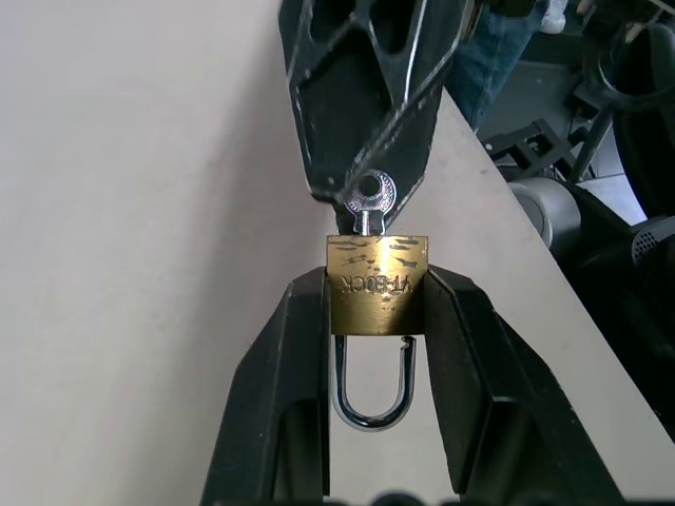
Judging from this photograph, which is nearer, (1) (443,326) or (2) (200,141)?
(1) (443,326)

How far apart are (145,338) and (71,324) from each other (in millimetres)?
31

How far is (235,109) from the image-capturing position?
23.3cm

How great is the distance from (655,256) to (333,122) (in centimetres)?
33.3

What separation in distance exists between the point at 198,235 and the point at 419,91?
0.144 m

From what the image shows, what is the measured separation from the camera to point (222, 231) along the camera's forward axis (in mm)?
197

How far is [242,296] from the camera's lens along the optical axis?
18.4cm

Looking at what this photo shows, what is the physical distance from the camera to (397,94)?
3.02 inches

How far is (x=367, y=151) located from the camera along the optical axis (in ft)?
0.294

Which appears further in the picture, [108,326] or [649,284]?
[649,284]

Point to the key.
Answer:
[368,195]

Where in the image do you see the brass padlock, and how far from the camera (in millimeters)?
(377, 281), 93 millimeters

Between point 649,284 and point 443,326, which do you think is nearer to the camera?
point 443,326

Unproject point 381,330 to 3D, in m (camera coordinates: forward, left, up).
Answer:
(0.091, -0.009, -0.017)

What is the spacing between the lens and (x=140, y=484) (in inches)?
5.79

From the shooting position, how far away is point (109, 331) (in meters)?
0.170

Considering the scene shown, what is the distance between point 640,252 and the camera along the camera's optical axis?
319 millimetres

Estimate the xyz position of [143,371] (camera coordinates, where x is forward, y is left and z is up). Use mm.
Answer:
(164, 77, -48)

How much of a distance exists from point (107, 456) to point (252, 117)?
0.175 meters
